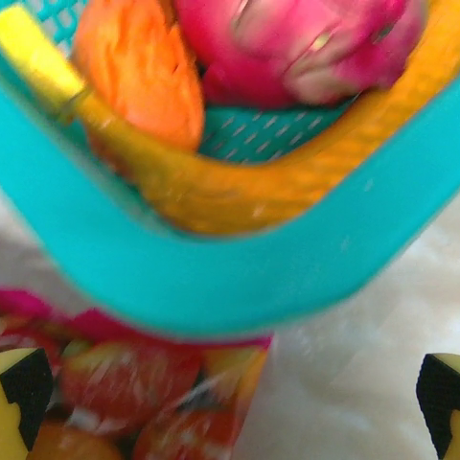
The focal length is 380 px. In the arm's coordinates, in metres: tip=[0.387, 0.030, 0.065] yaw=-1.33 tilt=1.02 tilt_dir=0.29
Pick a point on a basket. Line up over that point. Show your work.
Basket: at (218, 278)
Going straight down, the gripper lands at: (233, 370)
Offset right in the image ≈ 0.002 m
Offset up in the image ≈ 0.001 m
Image right, in the arm's axes = (cos(yaw), sin(yaw)) = (cos(-1.33), sin(-1.33)) = (0.238, -0.971)
Image up, in the arm's axes = (-sin(yaw), cos(yaw)) = (0.971, 0.238)
Move = offset right × image right + offset up × image up = 0.002 × (0.238, -0.971) + 0.001 × (0.971, 0.238) = (0.001, -0.002) m
Goal = tip + move = (0.387, 0.030) + (0.001, -0.002) = (0.388, 0.028) m
Distance to move = √(0.001² + (-0.002)²) = 0.002 m
Lined up before moving (within 0.02 m)? 0.002 < 0.02, so yes
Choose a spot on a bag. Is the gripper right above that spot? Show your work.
Bag: at (160, 393)
Going straight down, the gripper lands at: (233, 370)
Offset right in the image ≈ -0.023 m
Offset up in the image ≈ -0.002 m
Image right, in the arm's axes = (cos(yaw), sin(yaw)) = (cos(-1.33), sin(-1.33)) = (0.238, -0.971)
Image up, in the arm's axes = (-sin(yaw), cos(yaw)) = (0.971, 0.238)
Move = offset right × image right + offset up × image up = -0.023 × (0.238, -0.971) + (-0.002) × (0.971, 0.238) = (-0.007, 0.022) m
Goal = tip + move = (0.387, 0.030) + (-0.007, 0.022) = (0.380, 0.052) m
Distance to move = √((-0.007)² + 0.022²) = 0.023 m
Lined up (within 0.02 m)? 0.023 ≥ 0.02, so no
